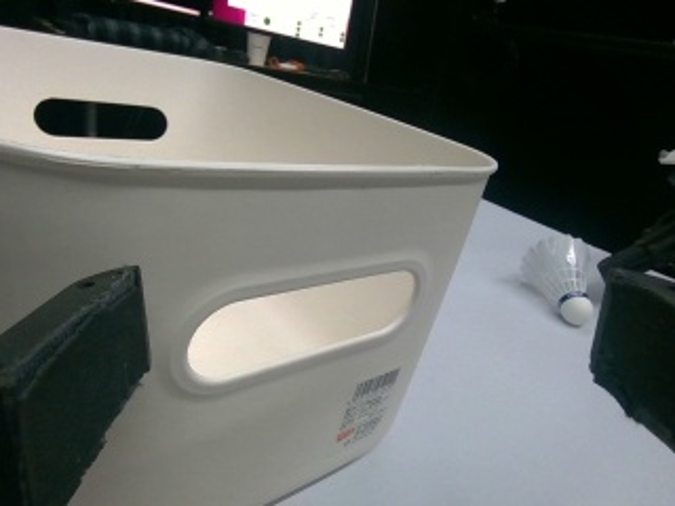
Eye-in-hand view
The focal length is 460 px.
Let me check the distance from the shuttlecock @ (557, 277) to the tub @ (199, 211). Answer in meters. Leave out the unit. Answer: 0.399
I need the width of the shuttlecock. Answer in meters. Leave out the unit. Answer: 0.052
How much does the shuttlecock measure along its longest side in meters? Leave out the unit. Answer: 0.080
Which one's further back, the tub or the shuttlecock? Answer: shuttlecock
